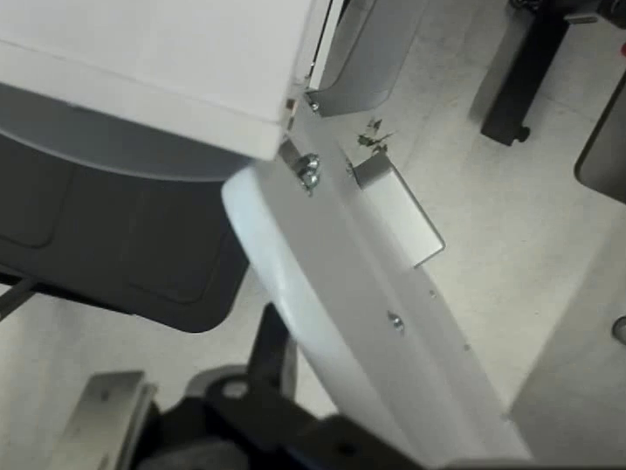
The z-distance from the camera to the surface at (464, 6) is one hundred thirty-five centimetres.
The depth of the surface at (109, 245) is one hundred thirty-three centimetres.
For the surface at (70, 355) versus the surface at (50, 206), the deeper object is the surface at (70, 355).
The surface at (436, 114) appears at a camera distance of one hundred forty-one centimetres.
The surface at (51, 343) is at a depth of one hundred fifty-nine centimetres.
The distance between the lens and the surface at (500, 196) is one hundred forty-five centimetres.
